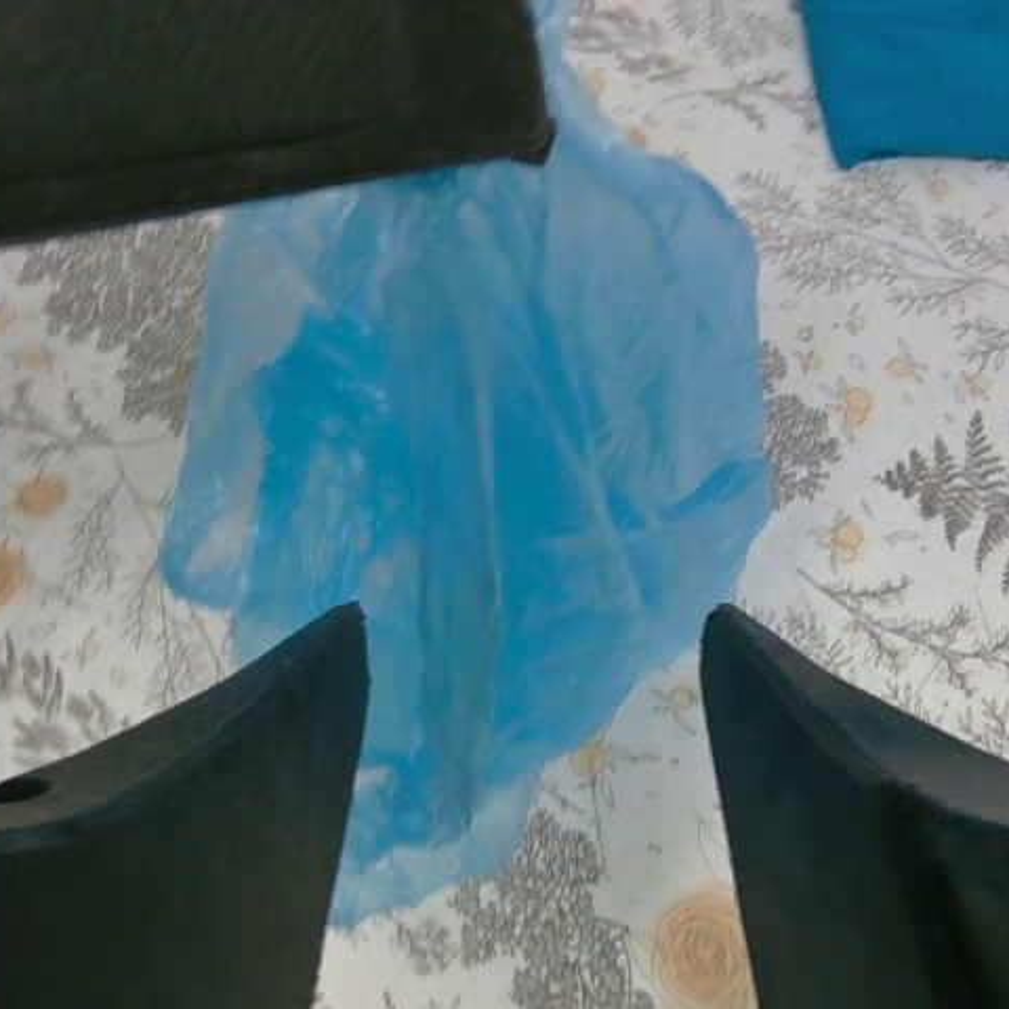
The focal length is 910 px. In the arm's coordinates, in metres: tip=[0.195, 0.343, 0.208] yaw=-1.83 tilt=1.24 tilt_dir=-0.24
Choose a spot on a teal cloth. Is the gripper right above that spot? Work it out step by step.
Teal cloth: at (957, 78)
Going straight down, the gripper lands at: (570, 755)
Error right in the picture ≈ 0.182 m
Error up in the picture ≈ 0.297 m
Picture right, in the arm's axes = (cos(yaw), sin(yaw)) = (cos(-1.83), sin(-1.83)) = (-0.256, -0.967)
Picture up, in the arm's axes = (-sin(yaw), cos(yaw)) = (0.967, -0.256)
Move = error right × picture right + error up × picture up = 0.182 × (-0.256, -0.967) + 0.297 × (0.967, -0.256) = (0.241, -0.252) m
Goal = tip + move = (0.195, 0.343) + (0.241, -0.252) = (0.436, 0.091) m
Distance to move = √(0.241² + (-0.252)²) = 0.349 m
Lined up (within 0.02 m)? 0.349 ≥ 0.02, so no
